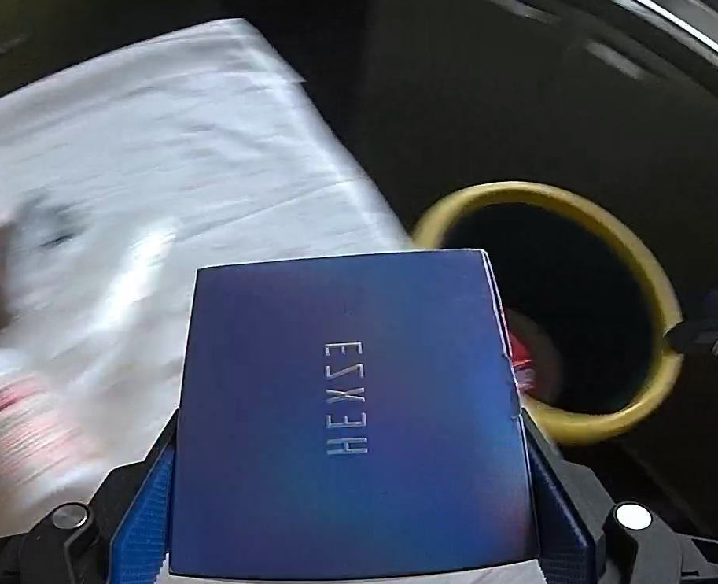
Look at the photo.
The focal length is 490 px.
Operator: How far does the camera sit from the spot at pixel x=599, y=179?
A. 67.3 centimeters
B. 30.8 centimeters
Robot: A.
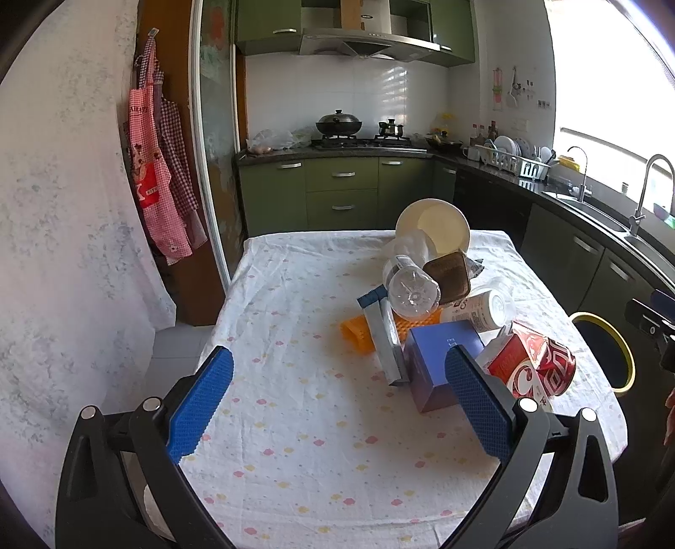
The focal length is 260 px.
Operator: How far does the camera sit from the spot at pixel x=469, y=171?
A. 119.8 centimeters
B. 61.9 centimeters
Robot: A.
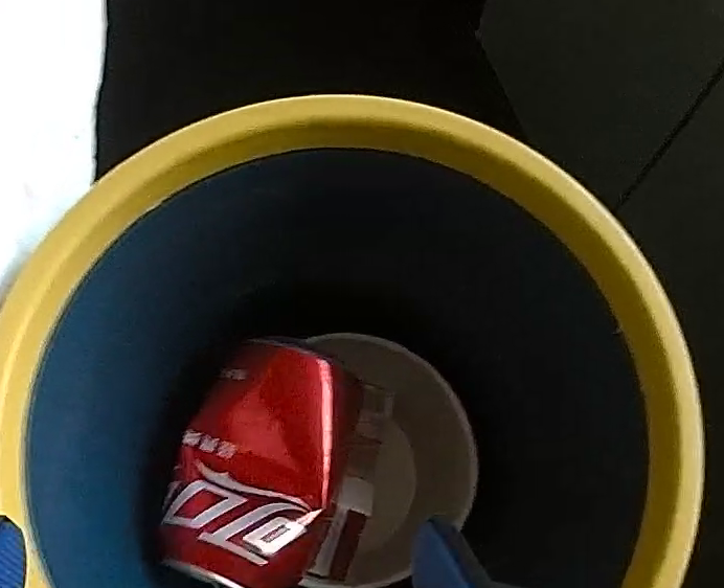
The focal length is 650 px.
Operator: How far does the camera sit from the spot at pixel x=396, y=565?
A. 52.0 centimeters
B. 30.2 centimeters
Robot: B.
